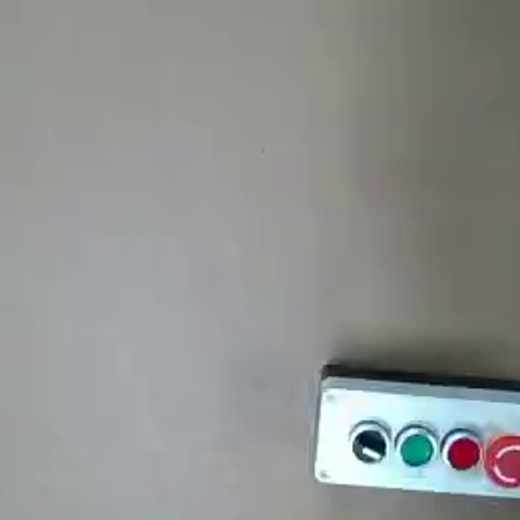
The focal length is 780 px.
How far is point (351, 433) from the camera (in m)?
0.549
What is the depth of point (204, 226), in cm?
58.7
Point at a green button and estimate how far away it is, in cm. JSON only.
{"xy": [415, 447], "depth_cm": 54.4}
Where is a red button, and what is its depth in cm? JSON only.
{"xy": [513, 457], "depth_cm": 53.6}
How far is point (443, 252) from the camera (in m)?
0.593
